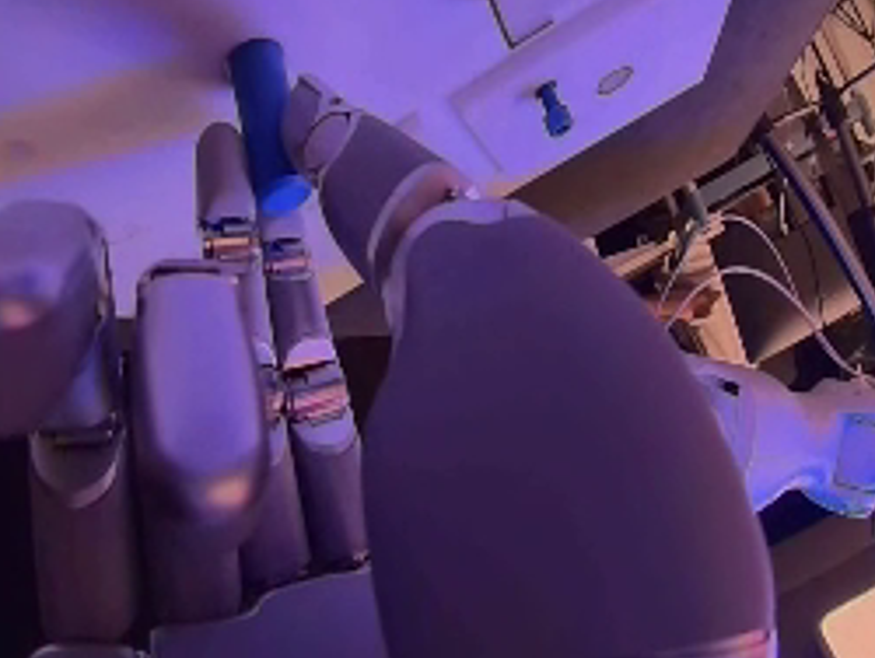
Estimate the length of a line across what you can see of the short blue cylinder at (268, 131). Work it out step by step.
Physical size ≈ 4.5 cm
Endpoints: (250, 40), (285, 211)
Size in the image = sqrt((285 - 250)^2 + (211 - 40)^2) = 175 px
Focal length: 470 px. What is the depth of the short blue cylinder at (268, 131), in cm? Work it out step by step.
Distance from the camera = focal length * physical size / size in the image = 470 * 4.5 / 175 = 12.1 cm
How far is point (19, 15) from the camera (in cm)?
9.1
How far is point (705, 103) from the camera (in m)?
0.35
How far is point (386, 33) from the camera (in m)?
0.16
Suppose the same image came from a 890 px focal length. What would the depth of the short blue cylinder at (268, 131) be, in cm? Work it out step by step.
Distance from the camera = focal length * physical size / size in the image = 890 * 4.5 / 175 = 22.9 cm
